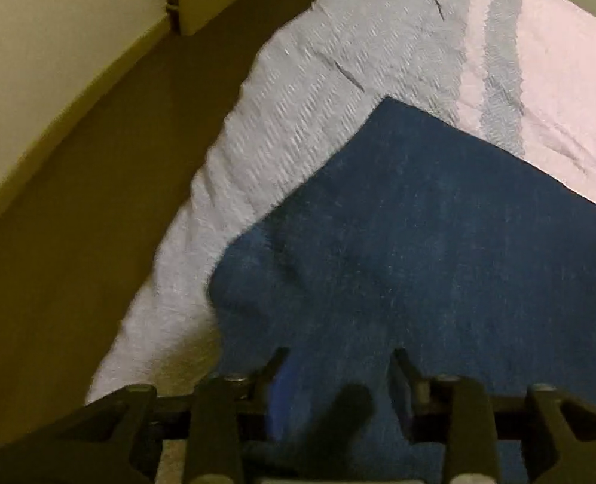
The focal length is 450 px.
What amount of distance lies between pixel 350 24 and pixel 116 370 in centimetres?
54.9

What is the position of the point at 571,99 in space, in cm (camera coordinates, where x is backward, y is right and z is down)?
(-59.9, 43.2, -23.6)

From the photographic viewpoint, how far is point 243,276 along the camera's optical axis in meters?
0.194

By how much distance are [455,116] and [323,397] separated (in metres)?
0.465

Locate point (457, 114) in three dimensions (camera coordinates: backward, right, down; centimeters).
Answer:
(-53.3, 20.0, -16.6)

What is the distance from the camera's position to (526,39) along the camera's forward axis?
66.3 cm

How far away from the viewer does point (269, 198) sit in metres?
0.442

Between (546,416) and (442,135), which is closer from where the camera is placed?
(546,416)

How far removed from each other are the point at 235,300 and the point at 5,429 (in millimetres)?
977

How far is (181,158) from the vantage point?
3.902ft

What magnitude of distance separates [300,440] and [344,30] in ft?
1.899

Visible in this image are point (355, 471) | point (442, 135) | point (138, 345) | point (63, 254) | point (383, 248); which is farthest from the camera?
point (63, 254)

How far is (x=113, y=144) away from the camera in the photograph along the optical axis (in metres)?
1.211

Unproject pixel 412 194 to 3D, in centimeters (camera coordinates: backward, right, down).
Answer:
(-22.7, 5.9, -2.5)

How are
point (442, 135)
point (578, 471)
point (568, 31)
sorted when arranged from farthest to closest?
point (568, 31), point (442, 135), point (578, 471)

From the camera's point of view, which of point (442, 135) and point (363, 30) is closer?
point (442, 135)

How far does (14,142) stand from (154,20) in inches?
25.23

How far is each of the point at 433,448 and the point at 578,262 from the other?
6.02 inches

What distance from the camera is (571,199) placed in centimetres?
26.9

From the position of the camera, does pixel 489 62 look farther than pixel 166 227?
No

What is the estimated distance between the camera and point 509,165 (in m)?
0.269

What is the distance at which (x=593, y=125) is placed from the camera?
578mm

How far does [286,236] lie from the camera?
0.670ft
